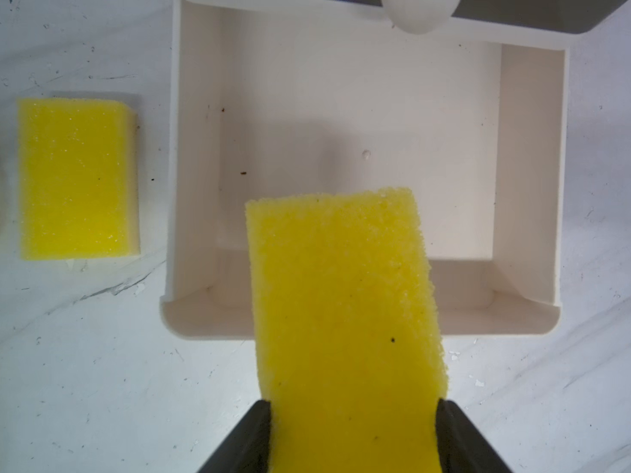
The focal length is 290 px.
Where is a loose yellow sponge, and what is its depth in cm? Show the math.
Pixel: (79, 178)
Endpoints: (77, 98), (80, 258)
Apparent size = √((80 − 77)² + (258 − 98)²) = 160 px
True size ≈ 11.4 cm
Distance = focal length × true size / apparent size = 290 × 11.4 / 160 = 20.7 cm
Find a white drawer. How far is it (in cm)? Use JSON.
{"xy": [532, 178], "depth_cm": 17.4}
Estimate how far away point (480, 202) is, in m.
0.21
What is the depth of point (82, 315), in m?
0.23
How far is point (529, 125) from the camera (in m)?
0.18
